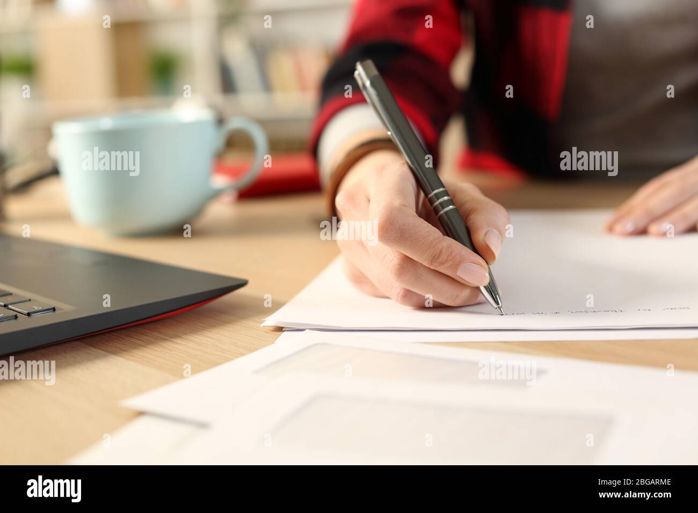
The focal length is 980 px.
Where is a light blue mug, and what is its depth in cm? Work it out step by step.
Position in the image: (146, 167)
Edge pixels: (63, 178), (268, 148)
Size in the image = √((268 − 63)² + (178 − 148)²) = 207 px
Physical size ≈ 12.6 cm
Distance from the camera = focal length × physical size / size in the image = 980 × 12.6 / 207 = 59.7 cm
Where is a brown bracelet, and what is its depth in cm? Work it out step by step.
Position in the image: (349, 163)
Edge pixels: (326, 200), (386, 137)
Size in the image = √((386 − 326)² + (200 − 137)²) = 87 px
Physical size ≈ 5.0 cm
Distance from the camera = focal length × physical size / size in the image = 980 × 5.0 / 87 = 56.3 cm
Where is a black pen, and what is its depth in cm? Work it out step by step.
Position in the image: (419, 164)
Edge pixels: (360, 61), (502, 315)
Size in the image = √((502 − 360)² + (315 − 61)²) = 291 px
Physical size ≈ 13.5 cm
Distance from the camera = focal length × physical size / size in the image = 980 × 13.5 / 291 = 45.5 cm
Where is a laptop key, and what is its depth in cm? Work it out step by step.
Position in the image: (31, 308)
Edge pixels: (8, 307), (55, 308)
Size in the image = √((55 − 8)² + (308 − 307)²) = 47 px
Physical size ≈ 1.9 cm
Distance from the camera = focal length × physical size / size in the image = 980 × 1.9 / 47 = 39.6 cm
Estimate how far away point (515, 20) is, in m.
0.75
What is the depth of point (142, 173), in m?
0.59
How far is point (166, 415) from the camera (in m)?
0.35
